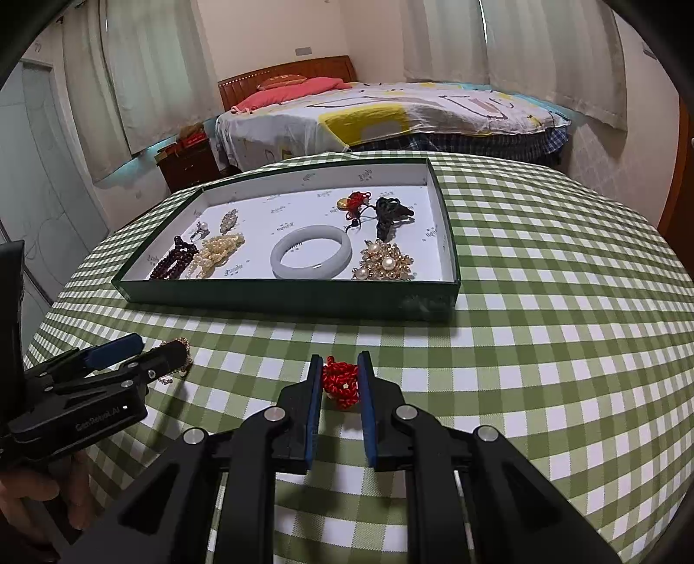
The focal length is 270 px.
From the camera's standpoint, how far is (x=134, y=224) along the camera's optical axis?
0.442 meters

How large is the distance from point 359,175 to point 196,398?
289 millimetres

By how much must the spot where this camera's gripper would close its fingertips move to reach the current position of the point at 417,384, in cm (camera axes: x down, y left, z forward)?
(1.1, -4.2, 0.6)

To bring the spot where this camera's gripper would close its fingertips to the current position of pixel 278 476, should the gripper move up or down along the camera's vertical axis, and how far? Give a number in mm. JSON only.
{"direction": "down", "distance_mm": 54}

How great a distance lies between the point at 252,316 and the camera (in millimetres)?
191

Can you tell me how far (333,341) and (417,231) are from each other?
12.9 centimetres

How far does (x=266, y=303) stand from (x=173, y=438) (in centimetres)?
11.5

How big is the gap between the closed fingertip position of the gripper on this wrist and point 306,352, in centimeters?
4.0

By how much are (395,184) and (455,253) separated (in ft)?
0.605

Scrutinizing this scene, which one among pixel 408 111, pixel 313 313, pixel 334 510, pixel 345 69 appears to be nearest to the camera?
pixel 334 510

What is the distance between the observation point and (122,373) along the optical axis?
0.315 ft

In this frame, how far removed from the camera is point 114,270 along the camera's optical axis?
31.2 centimetres

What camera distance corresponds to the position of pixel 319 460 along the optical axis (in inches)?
4.53

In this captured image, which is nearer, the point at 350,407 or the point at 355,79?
the point at 350,407

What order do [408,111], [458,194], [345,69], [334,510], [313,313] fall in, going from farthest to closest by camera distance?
[345,69], [408,111], [458,194], [313,313], [334,510]

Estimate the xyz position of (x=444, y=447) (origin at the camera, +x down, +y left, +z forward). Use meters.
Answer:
(0.040, -0.028, 0.058)

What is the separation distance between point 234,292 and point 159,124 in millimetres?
2460

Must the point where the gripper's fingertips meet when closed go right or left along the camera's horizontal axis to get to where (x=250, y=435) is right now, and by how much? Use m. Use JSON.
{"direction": "left", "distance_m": 0.026}

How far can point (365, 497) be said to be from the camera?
0.098 m

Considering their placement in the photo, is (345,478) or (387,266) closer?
(345,478)

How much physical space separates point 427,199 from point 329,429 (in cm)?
24.7

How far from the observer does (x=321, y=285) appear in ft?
0.498

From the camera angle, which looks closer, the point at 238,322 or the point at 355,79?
the point at 238,322

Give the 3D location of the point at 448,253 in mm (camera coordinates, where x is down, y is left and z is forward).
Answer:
(-30, -74, 167)

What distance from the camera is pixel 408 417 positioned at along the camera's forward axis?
0.230ft

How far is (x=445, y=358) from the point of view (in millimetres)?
142

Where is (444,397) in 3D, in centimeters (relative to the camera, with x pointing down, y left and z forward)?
(5.3, -5.7, 12.6)
